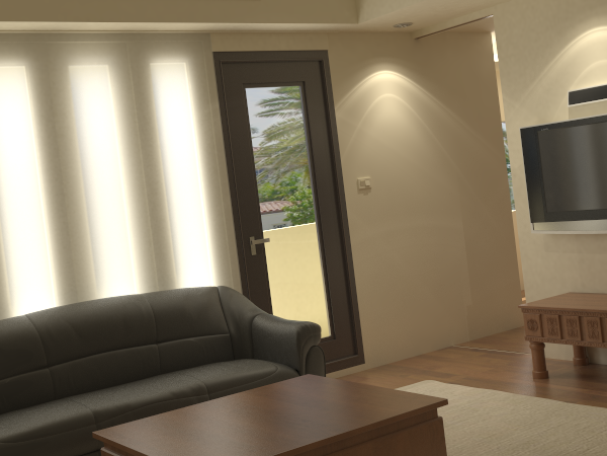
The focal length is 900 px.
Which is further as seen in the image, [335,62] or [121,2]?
[335,62]

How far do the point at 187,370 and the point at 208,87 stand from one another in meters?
2.02

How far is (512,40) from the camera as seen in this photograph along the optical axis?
644 centimetres

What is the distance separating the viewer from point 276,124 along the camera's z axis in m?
6.60

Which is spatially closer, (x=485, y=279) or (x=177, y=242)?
(x=177, y=242)

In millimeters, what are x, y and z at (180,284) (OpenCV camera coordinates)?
(-824, 376, 6034)

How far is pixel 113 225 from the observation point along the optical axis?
578 cm

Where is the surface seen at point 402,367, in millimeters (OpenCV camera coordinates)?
(752, 1060, 6858)

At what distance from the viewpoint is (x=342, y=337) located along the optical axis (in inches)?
269

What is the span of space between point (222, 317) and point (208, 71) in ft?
5.65

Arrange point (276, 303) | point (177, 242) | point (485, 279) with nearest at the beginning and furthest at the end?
1. point (177, 242)
2. point (276, 303)
3. point (485, 279)

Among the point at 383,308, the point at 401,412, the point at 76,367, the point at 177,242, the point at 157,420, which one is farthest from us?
the point at 383,308

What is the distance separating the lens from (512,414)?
17.1ft

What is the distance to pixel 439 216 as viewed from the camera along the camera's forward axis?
7414 mm

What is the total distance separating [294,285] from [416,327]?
3.92ft

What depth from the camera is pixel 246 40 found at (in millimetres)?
6387

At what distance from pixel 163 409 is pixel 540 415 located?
212 centimetres

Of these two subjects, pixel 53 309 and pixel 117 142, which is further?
pixel 117 142

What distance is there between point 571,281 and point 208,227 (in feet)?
8.39

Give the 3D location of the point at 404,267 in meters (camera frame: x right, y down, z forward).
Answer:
(0.81, 0.31, 7.18)

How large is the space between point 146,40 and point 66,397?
2399 mm

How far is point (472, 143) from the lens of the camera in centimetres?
766

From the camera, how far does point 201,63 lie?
6.18m
